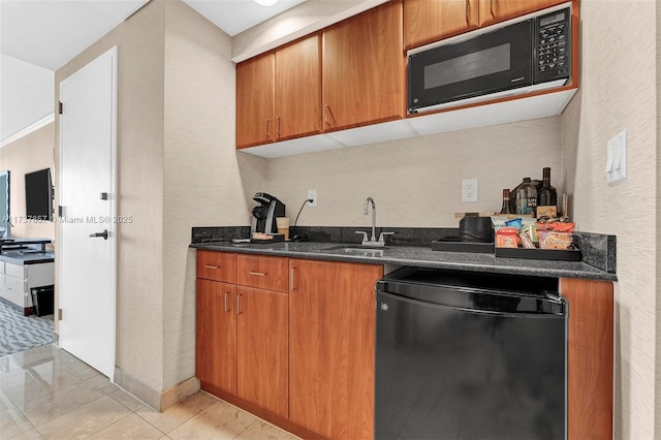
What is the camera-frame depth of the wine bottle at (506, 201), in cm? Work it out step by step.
Edge pixels: (504, 188), (505, 214)
Actual size across the view ≈ 12.8 cm
Apparent size = √((505 − 504)² + (214 − 188)²) = 26 px
Focal length ≈ 300 px
Distance = focal length × actual size ÷ apparent size = 300 × 12.8 ÷ 26 = 147.7 cm
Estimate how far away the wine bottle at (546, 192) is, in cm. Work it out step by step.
Edge pixels: (547, 167), (545, 216)
Actual size across the view ≈ 23.4 cm
Apparent size = √((547 − 545)² + (216 − 167)²) = 49 px
Distance = focal length × actual size ÷ apparent size = 300 × 23.4 ÷ 49 = 143.3 cm
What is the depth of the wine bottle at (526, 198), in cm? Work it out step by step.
Edge pixels: (528, 177), (524, 214)
Actual size across the view ≈ 18.3 cm
Apparent size = √((528 − 524)² + (214 − 177)²) = 37 px
Distance = focal length × actual size ÷ apparent size = 300 × 18.3 ÷ 37 = 148.4 cm
